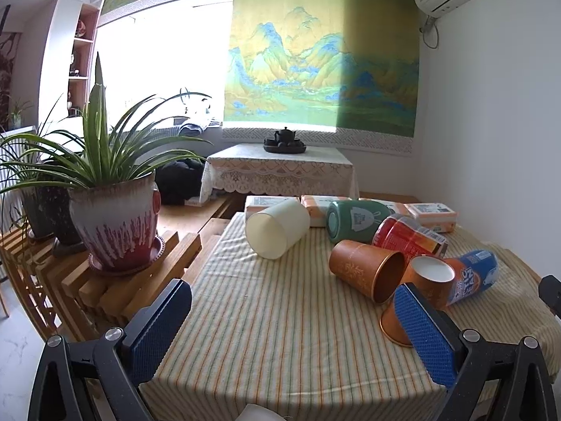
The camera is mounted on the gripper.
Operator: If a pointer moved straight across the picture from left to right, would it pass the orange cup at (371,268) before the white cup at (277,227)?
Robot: No.
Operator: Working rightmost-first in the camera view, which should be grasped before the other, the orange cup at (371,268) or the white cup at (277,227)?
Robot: The orange cup.
